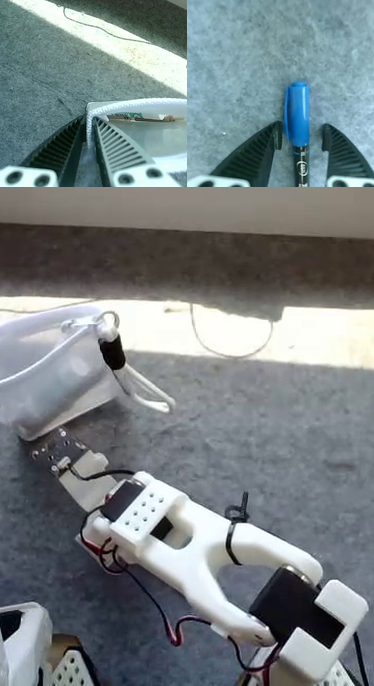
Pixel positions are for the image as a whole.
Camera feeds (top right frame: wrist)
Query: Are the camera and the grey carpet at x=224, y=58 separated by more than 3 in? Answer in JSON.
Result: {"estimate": true}
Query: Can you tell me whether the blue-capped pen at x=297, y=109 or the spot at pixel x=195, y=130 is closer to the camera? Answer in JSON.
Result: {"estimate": "blue-capped pen at x=297, y=109"}
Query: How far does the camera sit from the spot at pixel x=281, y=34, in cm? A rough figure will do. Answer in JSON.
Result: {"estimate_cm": 11}
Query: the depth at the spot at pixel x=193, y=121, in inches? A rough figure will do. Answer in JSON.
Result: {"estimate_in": 5}
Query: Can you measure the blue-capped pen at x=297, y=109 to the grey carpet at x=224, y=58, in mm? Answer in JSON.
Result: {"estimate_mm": 56}
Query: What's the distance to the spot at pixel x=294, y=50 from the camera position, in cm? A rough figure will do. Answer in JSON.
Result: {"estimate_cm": 11}
